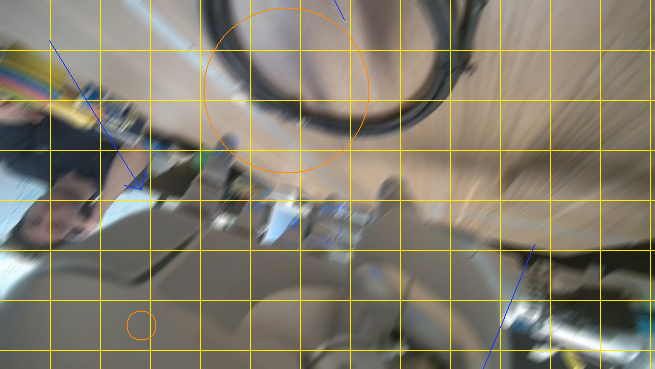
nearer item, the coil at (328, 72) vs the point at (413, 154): the coil at (328, 72)
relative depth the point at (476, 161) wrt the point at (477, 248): 1.6 in
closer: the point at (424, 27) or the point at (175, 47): the point at (424, 27)
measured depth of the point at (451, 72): 5.7 in
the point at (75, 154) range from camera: 43.7 in
